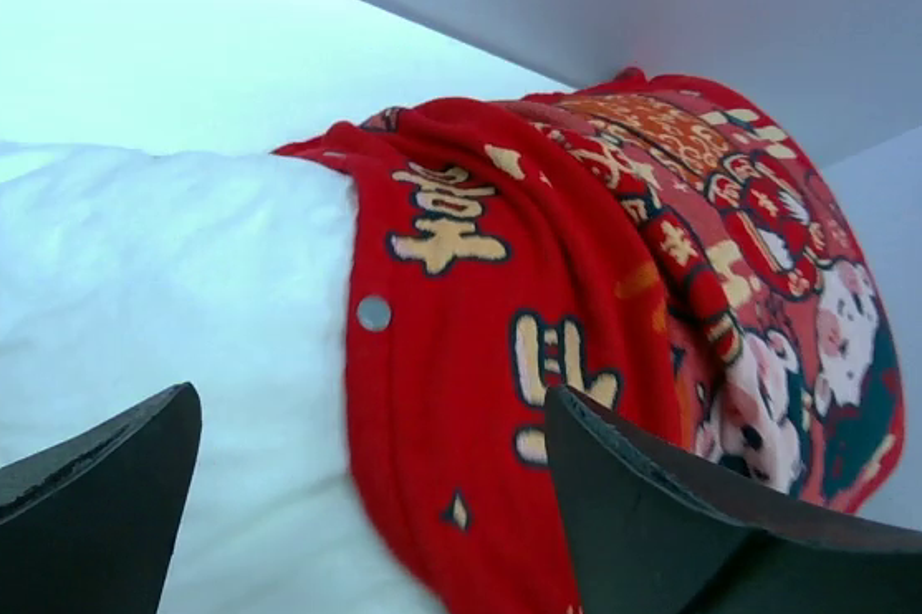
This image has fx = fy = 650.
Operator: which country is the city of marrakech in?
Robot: morocco
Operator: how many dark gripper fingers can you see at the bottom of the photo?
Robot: there are two dark gripper fingers.
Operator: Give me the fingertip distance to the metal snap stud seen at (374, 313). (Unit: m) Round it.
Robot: 0.12 m in a straight line.
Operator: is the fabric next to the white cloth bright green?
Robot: no, the fabric next to the white cloth is red.
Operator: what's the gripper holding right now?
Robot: nothing that i can see
